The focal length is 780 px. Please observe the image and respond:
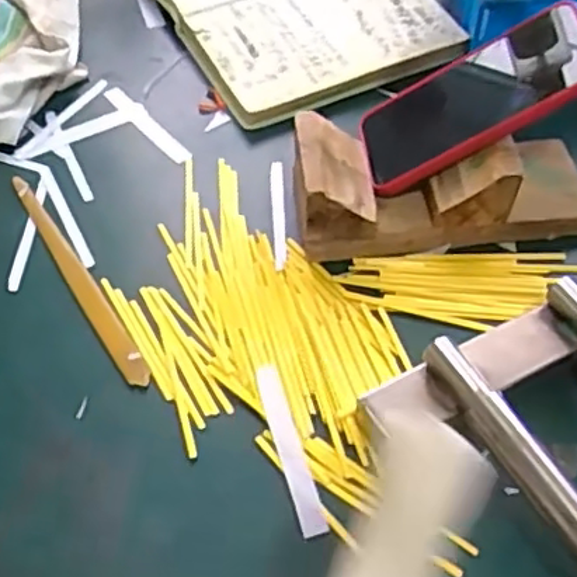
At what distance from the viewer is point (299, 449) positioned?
46.0 centimetres

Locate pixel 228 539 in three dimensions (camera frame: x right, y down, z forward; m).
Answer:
(-0.033, 0.138, 0.424)

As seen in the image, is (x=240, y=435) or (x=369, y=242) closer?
(x=240, y=435)

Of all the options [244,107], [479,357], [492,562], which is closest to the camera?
[492,562]

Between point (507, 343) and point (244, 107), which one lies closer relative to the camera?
point (507, 343)

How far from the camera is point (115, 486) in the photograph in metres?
0.442

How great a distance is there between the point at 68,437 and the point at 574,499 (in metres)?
0.286

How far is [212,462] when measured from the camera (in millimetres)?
457

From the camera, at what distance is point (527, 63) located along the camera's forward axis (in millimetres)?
592

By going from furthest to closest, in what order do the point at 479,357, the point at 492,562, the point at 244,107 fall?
the point at 244,107 → the point at 479,357 → the point at 492,562

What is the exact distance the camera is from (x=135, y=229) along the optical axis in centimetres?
56.7

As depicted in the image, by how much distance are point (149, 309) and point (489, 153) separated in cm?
24.8

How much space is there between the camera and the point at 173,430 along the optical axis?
471 mm

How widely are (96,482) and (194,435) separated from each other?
6.3 cm

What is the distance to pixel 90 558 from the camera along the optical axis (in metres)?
0.413

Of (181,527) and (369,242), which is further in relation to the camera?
(369,242)

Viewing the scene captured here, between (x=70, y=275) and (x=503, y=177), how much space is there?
298mm

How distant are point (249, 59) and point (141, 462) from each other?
1.169 ft

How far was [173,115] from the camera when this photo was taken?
2.144 ft

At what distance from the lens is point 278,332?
1.671 ft

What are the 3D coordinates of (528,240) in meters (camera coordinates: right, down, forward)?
(0.167, -0.033, 0.555)

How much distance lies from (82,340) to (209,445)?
11.7cm

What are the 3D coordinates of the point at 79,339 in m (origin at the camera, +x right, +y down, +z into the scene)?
(-0.138, 0.033, 0.511)
